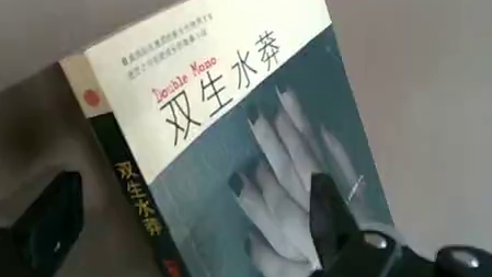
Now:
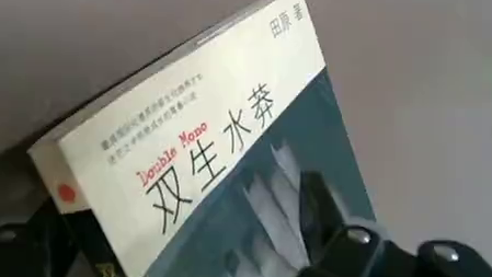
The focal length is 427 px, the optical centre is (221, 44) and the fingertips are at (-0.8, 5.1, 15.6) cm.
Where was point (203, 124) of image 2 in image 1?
[213, 58]
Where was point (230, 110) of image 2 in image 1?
[238, 50]
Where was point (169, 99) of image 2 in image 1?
[182, 31]
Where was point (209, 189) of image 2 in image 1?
[217, 116]
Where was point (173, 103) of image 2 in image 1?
[186, 36]
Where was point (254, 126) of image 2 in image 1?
[260, 68]
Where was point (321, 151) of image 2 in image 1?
[326, 104]
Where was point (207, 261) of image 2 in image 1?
[214, 177]
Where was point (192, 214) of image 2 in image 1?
[201, 134]
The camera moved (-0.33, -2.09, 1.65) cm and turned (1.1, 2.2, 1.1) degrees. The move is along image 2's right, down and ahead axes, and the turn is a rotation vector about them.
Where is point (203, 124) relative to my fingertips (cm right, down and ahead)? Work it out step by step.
Same point in image 1: (213, 58)
Lens distortion: small
With the camera's turn undone = (213, 58) rotated by (-1.1, -2.2, -1.1) degrees = (197, 67)
Disparity in y = 67 - 124 = -57 px
Pixels from centre = 67 - 44 = 23 px
Depth = (focal length × move down - pixels from centre × move ahead) / disparity = (427 × (-2.09) - 23 × 1.65) / (-57) = (-892.43 - 37.95) / (-57) = -930.38 / (-57) = 16.3 cm
Right of the camera = (x - centre x) × depth / focal length = (203 - 221) × 16.3 / 427 = -0.7 cm
Down from the camera = (y - centre y) × depth / focal length = (124 - 44) × 16.3 / 427 = 3.1 cm
From the fingertips = (right, down, depth) - fingertips = (-0.7, 3.1, 16.3) - (-0.8, 5.1, 15.6) = (0.1, -2.0, 0.7) cm
Between the fingers? no
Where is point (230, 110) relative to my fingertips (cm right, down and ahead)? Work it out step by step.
Same point in image 1: (238, 50)
Lens distortion: small
With the camera's turn undone = (238, 50) rotated by (-1.1, -2.2, -1.1) degrees = (222, 58)
Disparity in y = 58 - 110 = -52 px
Pixels from centre = 58 - 44 = 14 px
Depth = (focal length × move down - pixels from centre × move ahead) / disparity = (427 × (-2.09) - 14 × 1.65) / (-52) = (-892.43 - 23.1) / (-52) = -915.53 / (-52) = 17.6 cm
Right of the camera = (x - centre x) × depth / focal length = (230 - 221) × 17.6 / 427 = 0.4 cm
Down from the camera = (y - centre y) × depth / focal length = (110 - 44) × 17.6 / 427 = 2.7 cm
From the fingertips = (right, down, depth) - fingertips = (0.4, 2.7, 17.6) - (-0.8, 5.1, 15.6) = (1.2, -2.4, 2.0) cm
Between the fingers? no
